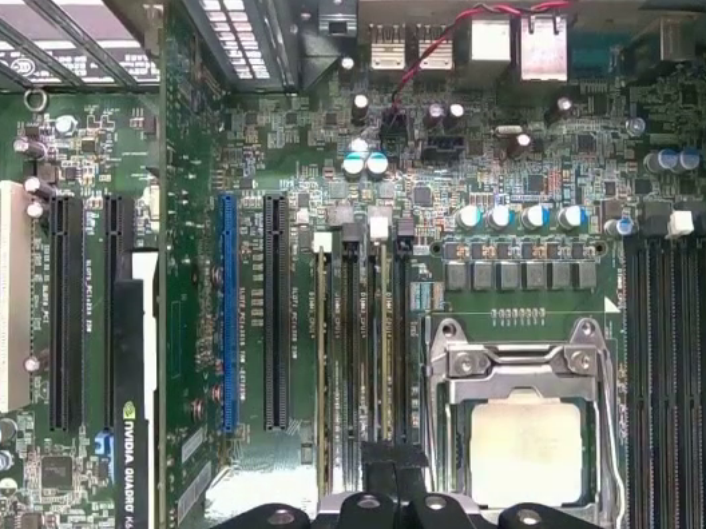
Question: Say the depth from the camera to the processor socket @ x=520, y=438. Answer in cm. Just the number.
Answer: 20

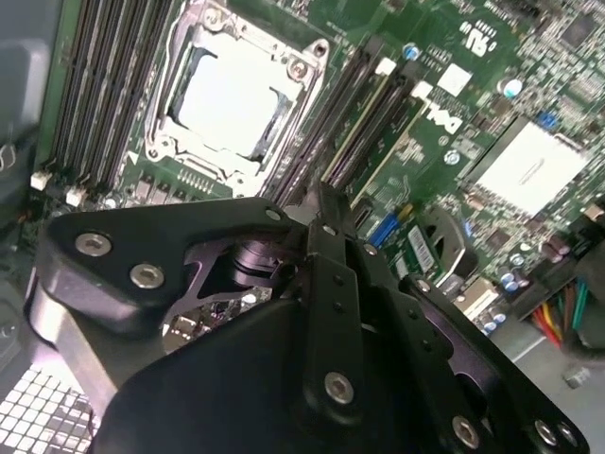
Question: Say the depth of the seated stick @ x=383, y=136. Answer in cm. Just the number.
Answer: 19

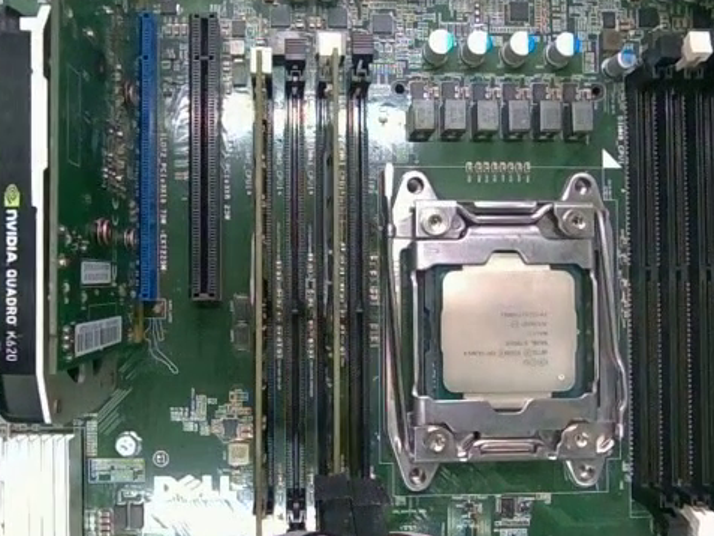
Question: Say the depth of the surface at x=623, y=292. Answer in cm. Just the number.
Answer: 20

